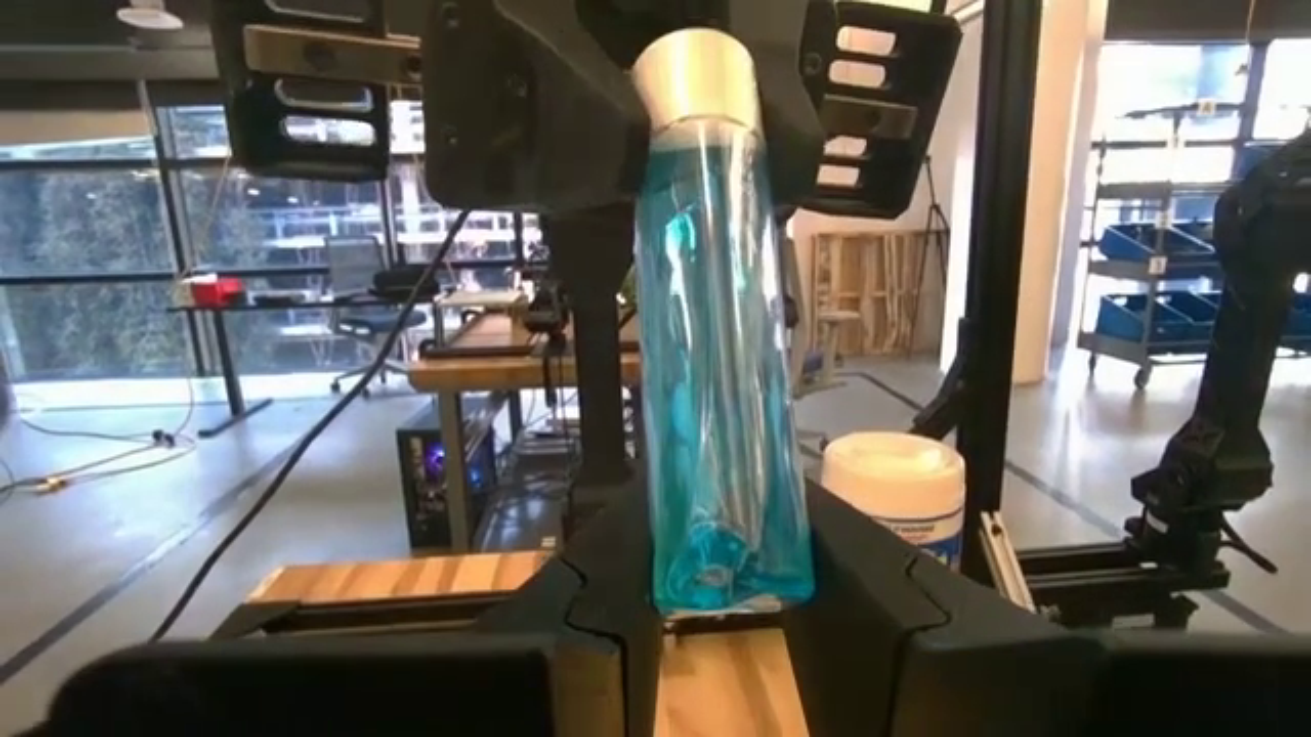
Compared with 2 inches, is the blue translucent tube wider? No
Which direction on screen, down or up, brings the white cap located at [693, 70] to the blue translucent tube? down
